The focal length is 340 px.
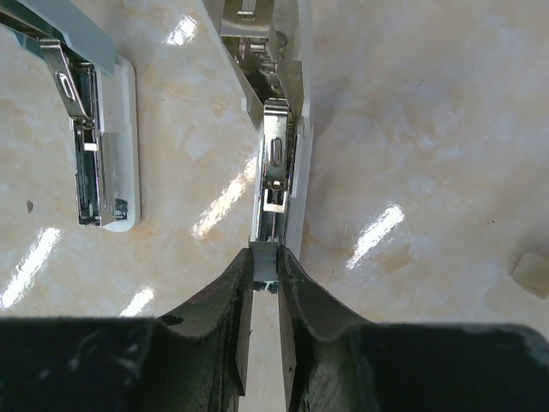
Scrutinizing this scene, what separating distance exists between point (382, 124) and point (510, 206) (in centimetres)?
8.2

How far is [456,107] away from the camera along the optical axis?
6.82 inches

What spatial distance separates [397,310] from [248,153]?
130 millimetres

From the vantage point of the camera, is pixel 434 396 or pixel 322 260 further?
pixel 322 260

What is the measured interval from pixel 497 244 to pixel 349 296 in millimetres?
88

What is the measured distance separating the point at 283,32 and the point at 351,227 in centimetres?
12.5

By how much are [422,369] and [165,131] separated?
7.81 inches

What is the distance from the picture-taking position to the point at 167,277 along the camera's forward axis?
0.225 m

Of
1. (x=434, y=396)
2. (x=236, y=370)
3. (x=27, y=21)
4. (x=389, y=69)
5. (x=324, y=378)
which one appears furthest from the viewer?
(x=389, y=69)

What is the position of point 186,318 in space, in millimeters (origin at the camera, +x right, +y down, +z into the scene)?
(-20, 24, 75)

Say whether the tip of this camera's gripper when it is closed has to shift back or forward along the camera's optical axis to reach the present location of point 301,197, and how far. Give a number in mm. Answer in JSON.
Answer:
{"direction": "forward", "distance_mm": 34}

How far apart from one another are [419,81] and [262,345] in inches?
7.30

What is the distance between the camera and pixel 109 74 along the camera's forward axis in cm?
17.5

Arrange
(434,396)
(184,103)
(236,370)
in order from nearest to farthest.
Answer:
(434,396) → (236,370) → (184,103)

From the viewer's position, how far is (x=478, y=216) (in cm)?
18.3

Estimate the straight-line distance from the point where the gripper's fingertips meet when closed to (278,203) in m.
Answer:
0.031

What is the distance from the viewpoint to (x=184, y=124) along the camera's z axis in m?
0.199

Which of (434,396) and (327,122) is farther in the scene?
(327,122)

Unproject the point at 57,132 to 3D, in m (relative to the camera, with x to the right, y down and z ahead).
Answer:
(-0.140, -0.049, 0.214)

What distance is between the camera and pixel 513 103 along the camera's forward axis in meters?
0.168

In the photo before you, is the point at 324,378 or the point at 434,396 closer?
the point at 434,396

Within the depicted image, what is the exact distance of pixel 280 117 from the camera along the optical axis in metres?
0.145

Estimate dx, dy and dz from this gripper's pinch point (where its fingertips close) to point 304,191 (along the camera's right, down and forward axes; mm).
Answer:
(20, -30, 37)

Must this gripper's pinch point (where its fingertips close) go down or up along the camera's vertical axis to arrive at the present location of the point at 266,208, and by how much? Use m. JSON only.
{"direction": "up", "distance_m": 0.021}

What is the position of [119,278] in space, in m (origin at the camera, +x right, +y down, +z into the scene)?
(-0.107, 0.048, 0.231)

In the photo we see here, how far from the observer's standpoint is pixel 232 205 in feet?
0.674

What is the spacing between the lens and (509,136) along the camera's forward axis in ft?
0.564
